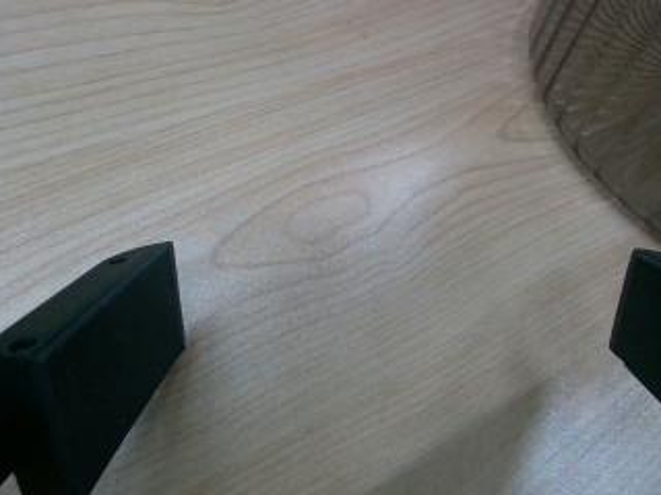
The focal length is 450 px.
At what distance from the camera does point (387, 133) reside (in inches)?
5.40

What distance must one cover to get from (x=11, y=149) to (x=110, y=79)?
34 millimetres

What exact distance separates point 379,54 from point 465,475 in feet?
0.431

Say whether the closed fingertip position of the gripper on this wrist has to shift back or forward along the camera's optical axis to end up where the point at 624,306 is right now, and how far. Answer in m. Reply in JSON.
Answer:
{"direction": "back", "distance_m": 0.029}

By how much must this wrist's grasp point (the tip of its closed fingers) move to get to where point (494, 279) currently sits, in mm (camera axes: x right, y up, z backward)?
(27, -1, -3)

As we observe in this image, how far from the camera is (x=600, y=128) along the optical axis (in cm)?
13.2

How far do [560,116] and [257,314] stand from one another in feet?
0.384

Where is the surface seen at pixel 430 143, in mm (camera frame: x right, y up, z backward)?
(31, 32, -137)

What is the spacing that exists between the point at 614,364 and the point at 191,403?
0.328ft

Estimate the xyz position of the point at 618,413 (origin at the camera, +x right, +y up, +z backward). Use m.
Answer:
(0.068, -0.039, -0.101)

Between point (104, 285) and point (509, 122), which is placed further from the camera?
point (509, 122)

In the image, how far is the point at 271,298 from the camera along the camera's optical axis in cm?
10.8

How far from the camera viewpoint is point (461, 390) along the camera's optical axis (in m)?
0.101

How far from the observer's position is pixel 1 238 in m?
0.109

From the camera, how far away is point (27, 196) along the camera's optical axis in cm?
11.5

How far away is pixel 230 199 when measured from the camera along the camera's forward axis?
0.394 ft

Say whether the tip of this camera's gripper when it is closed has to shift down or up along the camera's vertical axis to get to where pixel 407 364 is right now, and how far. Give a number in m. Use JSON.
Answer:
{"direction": "down", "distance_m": 0.019}

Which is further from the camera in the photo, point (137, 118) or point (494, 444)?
point (137, 118)

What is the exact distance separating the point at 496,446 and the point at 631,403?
0.121 feet

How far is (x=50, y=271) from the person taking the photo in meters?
0.106

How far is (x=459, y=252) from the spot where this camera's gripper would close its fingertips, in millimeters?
21

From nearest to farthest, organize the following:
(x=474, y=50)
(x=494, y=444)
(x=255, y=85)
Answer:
(x=494, y=444), (x=255, y=85), (x=474, y=50)

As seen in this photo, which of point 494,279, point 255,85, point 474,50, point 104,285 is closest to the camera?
point 104,285

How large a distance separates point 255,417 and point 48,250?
0.063 metres

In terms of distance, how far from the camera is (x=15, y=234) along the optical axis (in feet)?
0.360

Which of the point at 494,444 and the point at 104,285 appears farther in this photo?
the point at 494,444

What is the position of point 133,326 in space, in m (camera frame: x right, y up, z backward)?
(-0.031, -0.013, -0.073)
